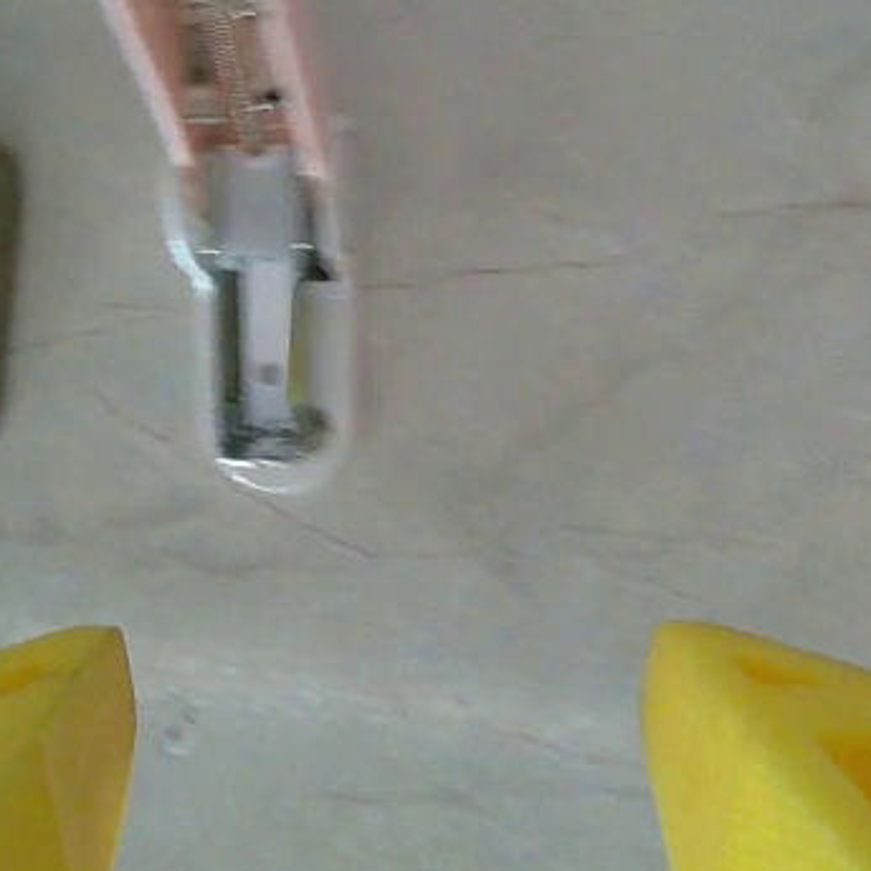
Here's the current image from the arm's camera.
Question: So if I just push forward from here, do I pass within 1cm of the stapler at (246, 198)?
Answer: Nope.

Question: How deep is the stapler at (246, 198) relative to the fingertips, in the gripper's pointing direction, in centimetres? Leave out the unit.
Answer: 8.4

